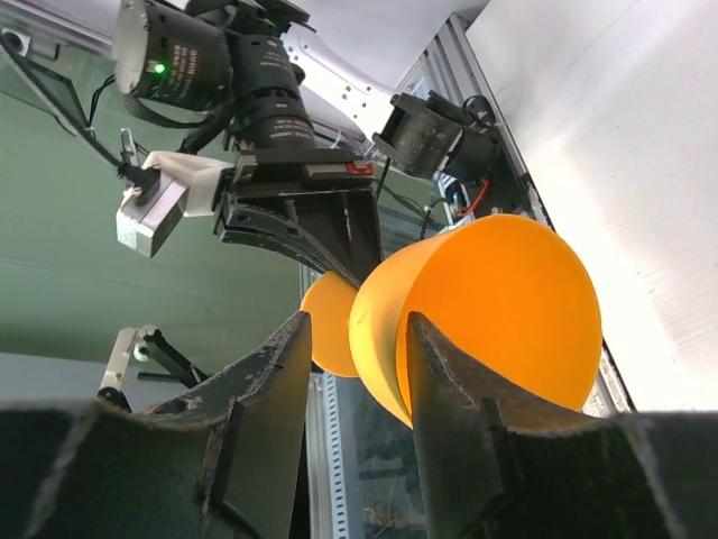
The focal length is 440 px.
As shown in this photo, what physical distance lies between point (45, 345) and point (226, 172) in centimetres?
179.4

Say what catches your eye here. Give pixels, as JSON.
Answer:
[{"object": "orange wine glass", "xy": [505, 304]}]

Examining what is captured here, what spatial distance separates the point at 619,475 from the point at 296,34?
0.573 metres

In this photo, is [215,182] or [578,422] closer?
[578,422]

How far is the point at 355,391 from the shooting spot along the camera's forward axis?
0.705m

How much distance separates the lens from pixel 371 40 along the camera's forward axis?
0.729 meters

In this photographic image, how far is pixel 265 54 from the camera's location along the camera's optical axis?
12.05 inches

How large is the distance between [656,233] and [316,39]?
425 mm

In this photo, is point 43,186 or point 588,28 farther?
point 43,186

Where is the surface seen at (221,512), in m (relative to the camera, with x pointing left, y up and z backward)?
(0.020, -0.034, -0.061)

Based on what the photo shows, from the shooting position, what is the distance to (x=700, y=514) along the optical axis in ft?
0.097

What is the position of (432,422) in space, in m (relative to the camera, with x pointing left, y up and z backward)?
(-0.015, -0.033, -0.094)

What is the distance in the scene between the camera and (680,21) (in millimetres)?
389

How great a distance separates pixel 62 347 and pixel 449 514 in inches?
77.86

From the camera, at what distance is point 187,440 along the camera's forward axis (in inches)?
1.73

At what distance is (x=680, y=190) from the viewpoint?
358 millimetres

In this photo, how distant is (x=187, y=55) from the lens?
259mm
